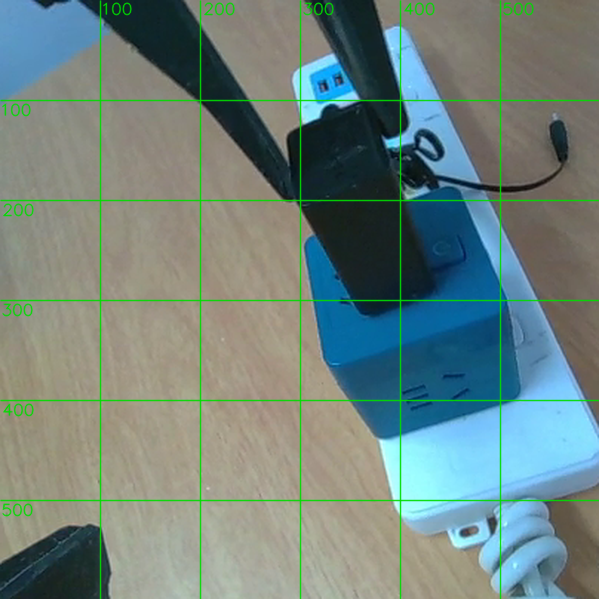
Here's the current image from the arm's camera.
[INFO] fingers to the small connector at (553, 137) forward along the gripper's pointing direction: 10.3 inches
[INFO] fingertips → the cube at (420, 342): 3.6 inches
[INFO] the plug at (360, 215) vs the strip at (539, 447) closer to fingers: the plug
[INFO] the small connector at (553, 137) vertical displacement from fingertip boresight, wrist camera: up 1.6 inches
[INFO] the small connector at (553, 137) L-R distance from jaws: right 4.2 inches
